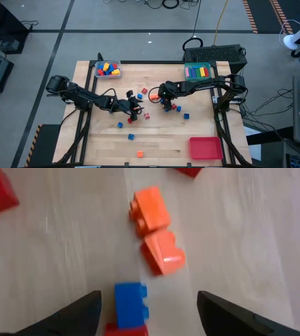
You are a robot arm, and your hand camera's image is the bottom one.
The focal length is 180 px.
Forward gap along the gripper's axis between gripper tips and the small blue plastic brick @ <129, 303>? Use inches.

0.5 in

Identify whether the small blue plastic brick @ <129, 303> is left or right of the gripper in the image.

Left

